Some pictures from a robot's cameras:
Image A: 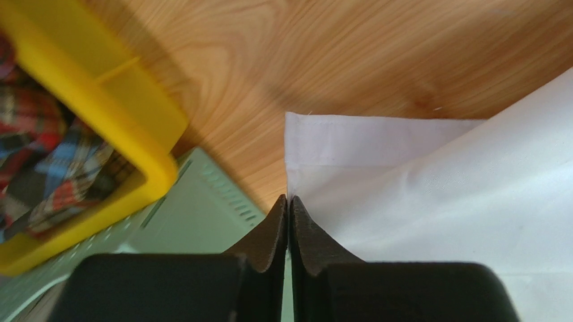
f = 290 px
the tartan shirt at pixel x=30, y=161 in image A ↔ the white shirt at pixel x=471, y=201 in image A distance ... 26.7 cm
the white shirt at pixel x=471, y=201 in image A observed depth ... 18.5 cm
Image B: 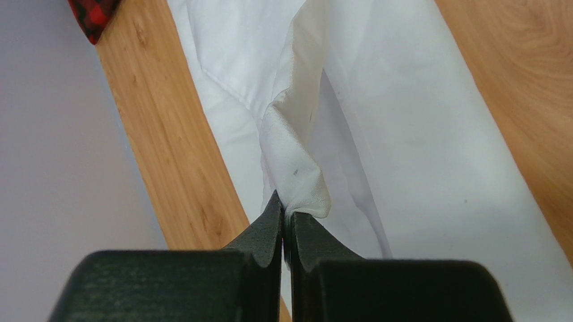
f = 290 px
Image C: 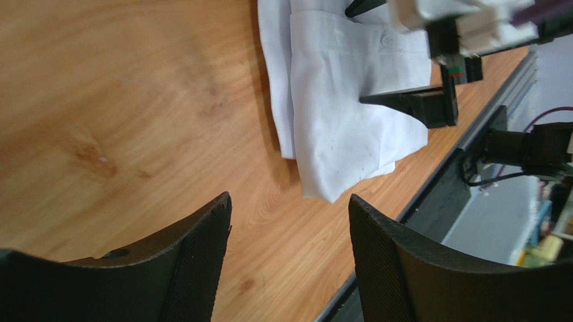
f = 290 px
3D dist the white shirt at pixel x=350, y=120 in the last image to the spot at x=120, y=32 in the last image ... 19.6 cm
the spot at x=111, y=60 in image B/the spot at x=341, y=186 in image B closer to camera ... The spot at x=341, y=186 in image B
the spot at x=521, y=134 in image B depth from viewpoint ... 18.5 cm
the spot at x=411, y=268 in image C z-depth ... 7.2 cm
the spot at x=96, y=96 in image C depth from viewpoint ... 17.7 cm
